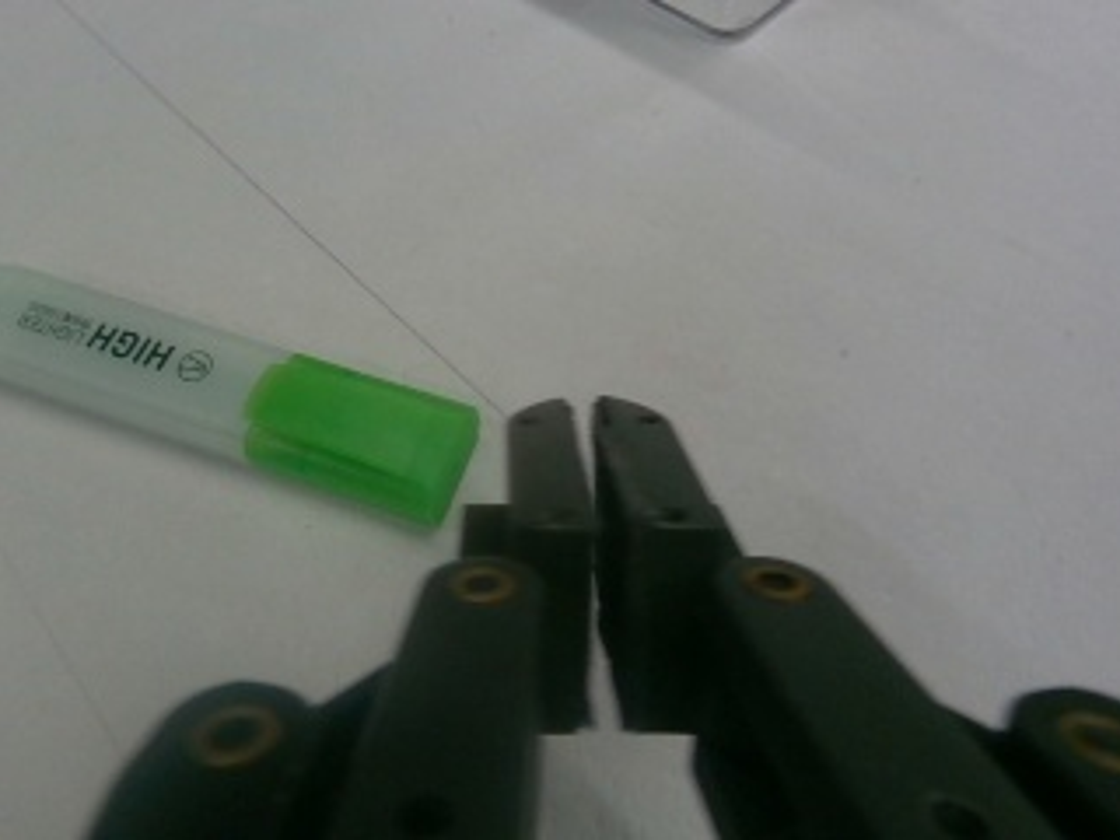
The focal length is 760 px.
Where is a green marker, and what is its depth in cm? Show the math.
Pixel: (239, 397)
Edge pixels: (185, 443), (222, 333)
Apparent size = sqrt((222 - 185)^2 + (443 - 333)^2) = 116 px
Physical size ≈ 2.4 cm
Distance = focal length * physical size / apparent size = 760 * 2.4 / 116 = 15.7 cm
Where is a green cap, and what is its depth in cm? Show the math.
Pixel: (351, 432)
Edge pixels: (249, 396), (464, 471)
Apparent size = sqrt((464 - 249)^2 + (471 - 396)^2) = 228 px
Physical size ≈ 4.4 cm
Distance = focal length * physical size / apparent size = 760 * 4.4 / 228 = 14.7 cm
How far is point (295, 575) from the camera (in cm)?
14.7
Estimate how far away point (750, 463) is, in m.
0.150
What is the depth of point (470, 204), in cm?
18.7
